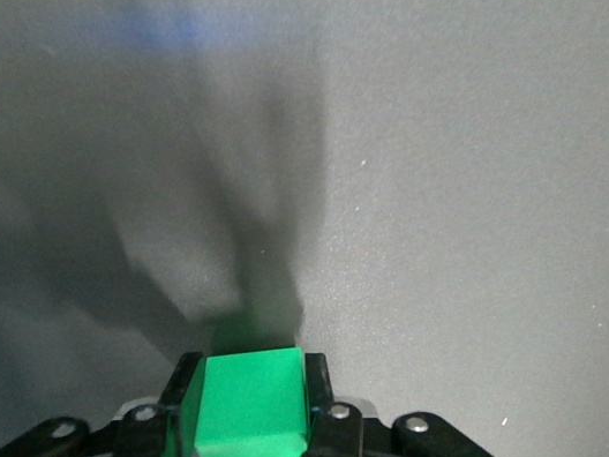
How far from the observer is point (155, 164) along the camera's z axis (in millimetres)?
126

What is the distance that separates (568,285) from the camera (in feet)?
0.59

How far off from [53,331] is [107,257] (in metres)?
0.04

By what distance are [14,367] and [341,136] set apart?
0.444 feet

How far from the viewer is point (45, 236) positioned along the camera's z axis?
13.0 cm

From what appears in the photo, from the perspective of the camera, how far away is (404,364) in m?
0.18

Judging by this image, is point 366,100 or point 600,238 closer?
point 366,100

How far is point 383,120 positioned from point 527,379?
0.14 m

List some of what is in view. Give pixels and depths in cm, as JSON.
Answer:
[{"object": "green cube", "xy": [249, 419], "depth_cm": 12.9}]

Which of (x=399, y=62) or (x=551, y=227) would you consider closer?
(x=399, y=62)

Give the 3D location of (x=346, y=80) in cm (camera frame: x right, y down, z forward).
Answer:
(1.2, -4.1, 12.6)

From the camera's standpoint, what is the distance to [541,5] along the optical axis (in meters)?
0.13

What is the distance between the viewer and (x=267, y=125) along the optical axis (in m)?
0.13

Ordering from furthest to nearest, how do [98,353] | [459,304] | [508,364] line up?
[508,364] > [459,304] > [98,353]

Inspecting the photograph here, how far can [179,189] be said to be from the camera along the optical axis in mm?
131

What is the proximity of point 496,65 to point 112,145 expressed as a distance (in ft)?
0.37

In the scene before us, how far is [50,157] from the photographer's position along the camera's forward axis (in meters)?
0.12

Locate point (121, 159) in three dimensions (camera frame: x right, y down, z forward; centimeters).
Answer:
(-5.2, -1.9, 12.4)
